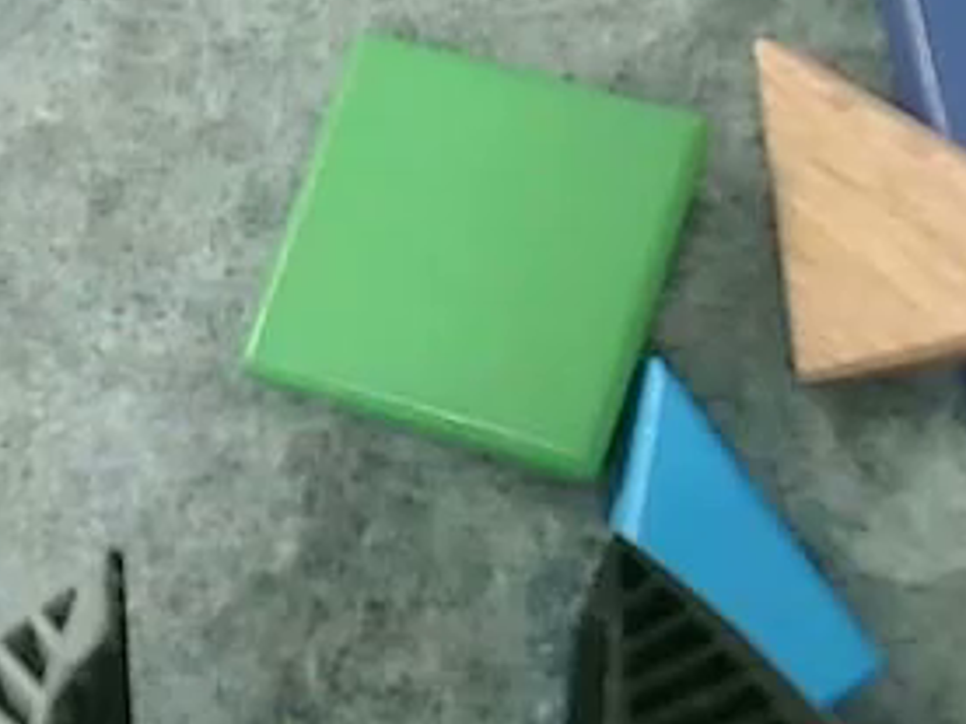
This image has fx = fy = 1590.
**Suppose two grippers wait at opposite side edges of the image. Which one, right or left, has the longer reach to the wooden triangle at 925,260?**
left

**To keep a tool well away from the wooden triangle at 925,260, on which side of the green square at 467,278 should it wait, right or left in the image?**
left

